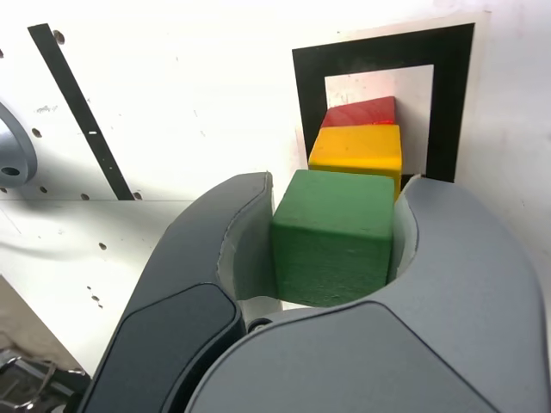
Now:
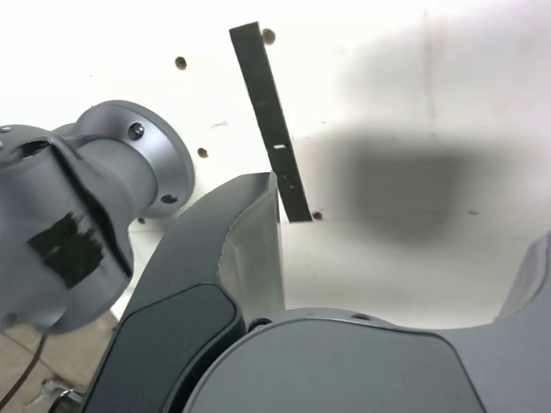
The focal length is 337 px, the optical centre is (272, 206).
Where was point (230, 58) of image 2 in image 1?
[35, 52]
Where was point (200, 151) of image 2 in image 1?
[33, 131]
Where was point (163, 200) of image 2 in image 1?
[4, 171]
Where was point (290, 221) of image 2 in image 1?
[118, 199]
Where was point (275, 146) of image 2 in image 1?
[89, 132]
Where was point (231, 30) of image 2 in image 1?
[29, 28]
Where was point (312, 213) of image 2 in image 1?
[133, 193]
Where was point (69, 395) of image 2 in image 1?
[16, 362]
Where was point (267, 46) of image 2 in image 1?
[60, 45]
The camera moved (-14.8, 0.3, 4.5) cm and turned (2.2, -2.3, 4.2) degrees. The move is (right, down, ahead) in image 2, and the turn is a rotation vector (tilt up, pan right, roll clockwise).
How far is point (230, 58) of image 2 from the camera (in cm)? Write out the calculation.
In image 1: (35, 52)
Lens distortion: small
Without the rotation = (35, 52) rotated by (-2.2, 2.3, -4.2) degrees = (48, 88)
Parallax in x = 48 − 230 = -182 px
Pixels from centre = 48 − 272 = -224 px
Depth = (focal length × move right − pixels from centre × move ahead) ÷ parallax = (337 × (-14.8) − (-224) × 4.5) ÷ (-182) = (-4987.6 − (-1008)) ÷ (-182) = -3979.6 ÷ (-182) = 21.9 cm
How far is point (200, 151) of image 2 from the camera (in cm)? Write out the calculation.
In image 1: (33, 131)
Lens distortion: small
Without the rotation = (33, 131) rotated by (-2.2, 2.3, -4.2) degrees = (50, 163)
Parallax in x = 50 − 200 = -150 px
Pixels from centre = 50 − 272 = -222 px
Depth = (focal length × move right − pixels from centre × move ahead) ÷ parallax = (337 × (-14.8) − (-222) × 4.5) ÷ (-150) = (-4987.6 − (-999)) ÷ (-150) = -3988.6 ÷ (-150) = 26.6 cm
